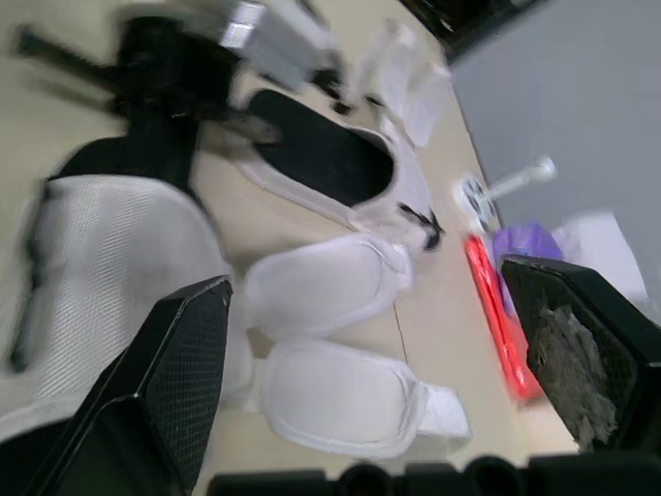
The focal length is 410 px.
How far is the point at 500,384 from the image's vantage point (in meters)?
0.49

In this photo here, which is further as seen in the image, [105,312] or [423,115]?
[423,115]

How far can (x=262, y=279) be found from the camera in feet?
0.70

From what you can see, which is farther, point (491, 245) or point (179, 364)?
point (491, 245)

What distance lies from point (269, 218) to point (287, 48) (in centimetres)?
14.2

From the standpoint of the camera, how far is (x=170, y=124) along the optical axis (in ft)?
0.71

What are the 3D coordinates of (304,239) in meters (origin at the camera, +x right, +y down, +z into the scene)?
(-0.023, -0.007, 0.313)

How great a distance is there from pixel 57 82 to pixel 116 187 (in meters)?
0.09

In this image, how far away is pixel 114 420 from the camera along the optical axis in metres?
0.06

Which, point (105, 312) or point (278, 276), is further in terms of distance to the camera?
point (278, 276)

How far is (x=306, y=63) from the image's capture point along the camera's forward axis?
176 millimetres

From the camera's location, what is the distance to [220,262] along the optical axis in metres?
0.20

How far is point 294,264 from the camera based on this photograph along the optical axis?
8.75 inches

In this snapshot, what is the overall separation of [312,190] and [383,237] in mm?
95

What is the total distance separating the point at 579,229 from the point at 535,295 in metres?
0.54

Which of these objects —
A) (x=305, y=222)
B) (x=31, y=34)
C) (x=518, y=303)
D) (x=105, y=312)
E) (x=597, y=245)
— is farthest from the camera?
(x=597, y=245)

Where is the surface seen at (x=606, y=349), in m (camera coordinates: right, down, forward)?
(0.044, 0.016, 0.064)

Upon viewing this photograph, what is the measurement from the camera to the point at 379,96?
388 mm

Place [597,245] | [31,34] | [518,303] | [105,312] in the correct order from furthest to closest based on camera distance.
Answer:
[597,245] > [31,34] > [105,312] > [518,303]

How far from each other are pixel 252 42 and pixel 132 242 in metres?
0.09

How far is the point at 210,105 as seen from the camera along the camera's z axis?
19.9 centimetres

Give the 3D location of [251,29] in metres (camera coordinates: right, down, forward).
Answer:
(-0.031, -0.083, 0.153)

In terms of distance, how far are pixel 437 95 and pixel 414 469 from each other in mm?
414
